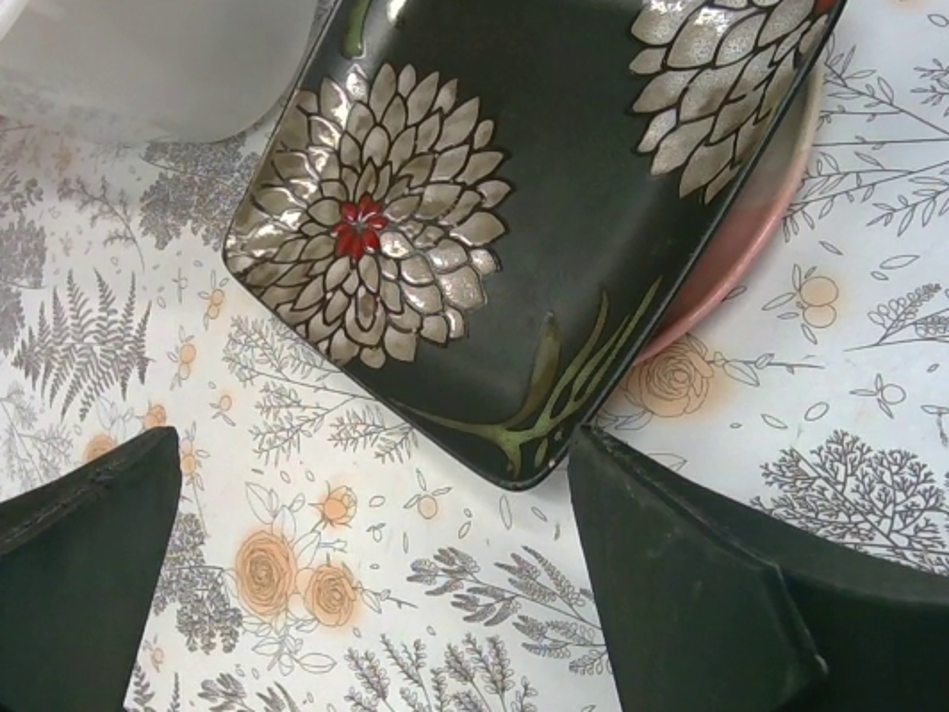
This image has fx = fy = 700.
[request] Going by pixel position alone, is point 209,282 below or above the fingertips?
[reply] above
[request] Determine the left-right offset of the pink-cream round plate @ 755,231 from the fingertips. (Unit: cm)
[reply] right 11.9 centimeters
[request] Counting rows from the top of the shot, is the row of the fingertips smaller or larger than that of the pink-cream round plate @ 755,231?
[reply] larger
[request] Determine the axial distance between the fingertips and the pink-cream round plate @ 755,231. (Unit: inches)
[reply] around 3.5 inches
